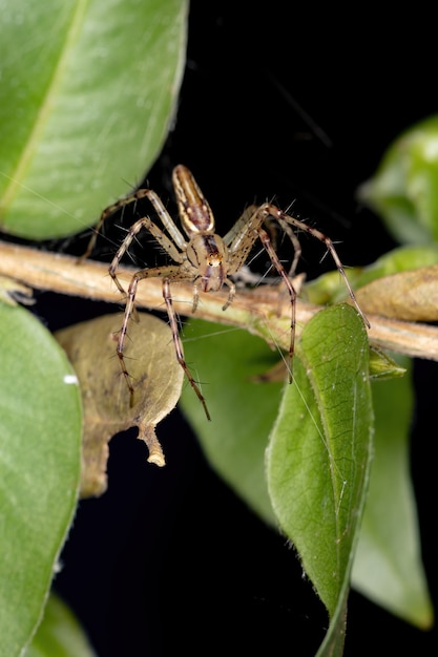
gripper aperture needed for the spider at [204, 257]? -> 2.4 cm
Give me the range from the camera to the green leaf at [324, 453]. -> 9.5 cm
